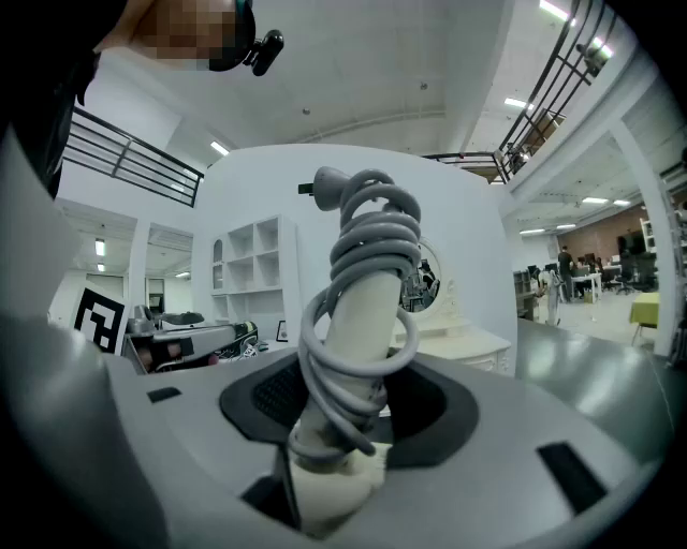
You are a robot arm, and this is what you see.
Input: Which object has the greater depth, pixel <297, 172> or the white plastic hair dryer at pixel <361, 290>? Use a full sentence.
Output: Depth comparison of pixel <297, 172> and the white plastic hair dryer at pixel <361, 290>: the farther is pixel <297, 172>.
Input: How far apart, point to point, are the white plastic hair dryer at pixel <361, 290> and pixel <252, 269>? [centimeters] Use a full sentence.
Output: Taking depth into account, the white plastic hair dryer at pixel <361, 290> and pixel <252, 269> are 180.4 centimeters apart.
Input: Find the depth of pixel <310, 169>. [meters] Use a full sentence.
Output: Along the camera's viewing axis, pixel <310, 169> is 1.540 meters out.
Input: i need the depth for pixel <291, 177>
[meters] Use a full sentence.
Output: The z-distance from the camera to pixel <291, 177> is 1.594 meters.
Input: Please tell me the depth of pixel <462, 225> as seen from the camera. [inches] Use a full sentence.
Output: The depth of pixel <462, 225> is 44.0 inches.
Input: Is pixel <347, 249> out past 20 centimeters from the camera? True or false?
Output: false
